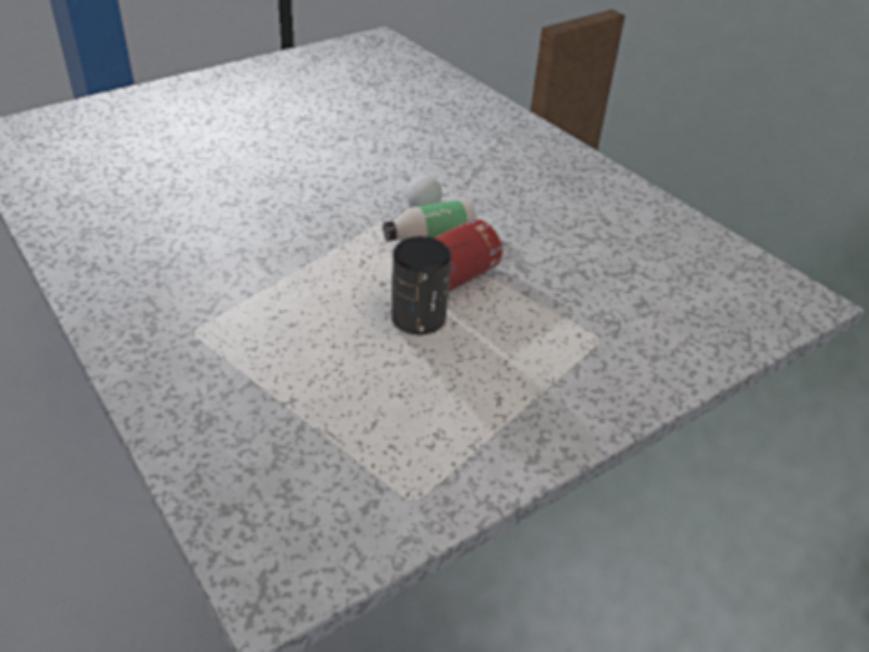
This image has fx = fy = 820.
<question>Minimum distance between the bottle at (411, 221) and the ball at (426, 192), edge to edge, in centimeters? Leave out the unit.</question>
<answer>2.4</answer>
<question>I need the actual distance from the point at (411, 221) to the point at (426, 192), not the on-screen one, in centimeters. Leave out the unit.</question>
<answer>8.7</answer>
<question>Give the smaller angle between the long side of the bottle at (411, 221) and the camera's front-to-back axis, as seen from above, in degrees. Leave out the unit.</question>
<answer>66</answer>
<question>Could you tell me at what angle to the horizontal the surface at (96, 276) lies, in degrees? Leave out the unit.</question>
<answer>0</answer>
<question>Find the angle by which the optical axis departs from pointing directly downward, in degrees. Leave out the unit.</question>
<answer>49</answer>
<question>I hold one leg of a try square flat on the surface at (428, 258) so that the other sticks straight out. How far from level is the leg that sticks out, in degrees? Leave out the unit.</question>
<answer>89</answer>
